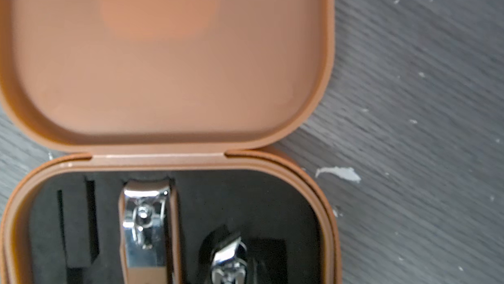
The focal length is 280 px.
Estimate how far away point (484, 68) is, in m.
0.09
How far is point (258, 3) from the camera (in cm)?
9.1
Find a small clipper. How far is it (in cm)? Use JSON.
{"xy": [148, 199], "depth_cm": 8.3}
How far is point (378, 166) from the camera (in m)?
0.10
